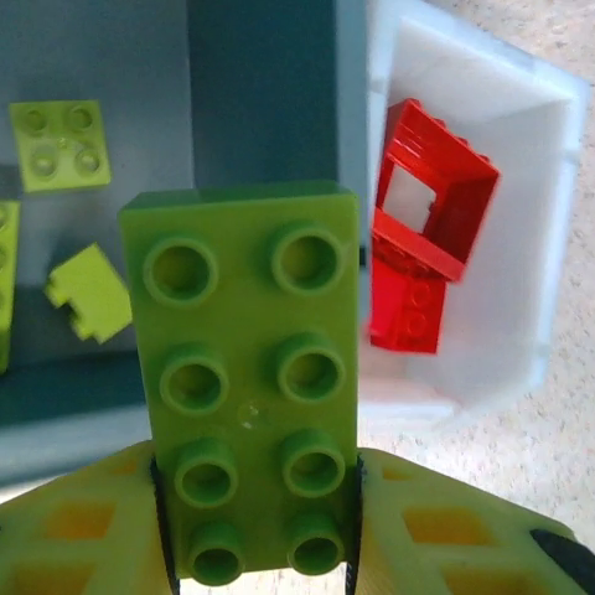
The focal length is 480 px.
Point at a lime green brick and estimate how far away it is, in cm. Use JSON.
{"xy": [61, 143], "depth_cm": 17.9}
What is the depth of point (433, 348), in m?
0.251
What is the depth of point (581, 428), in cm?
36.9
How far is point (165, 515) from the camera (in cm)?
6.4
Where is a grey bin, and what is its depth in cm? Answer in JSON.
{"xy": [218, 92], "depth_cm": 19.0}
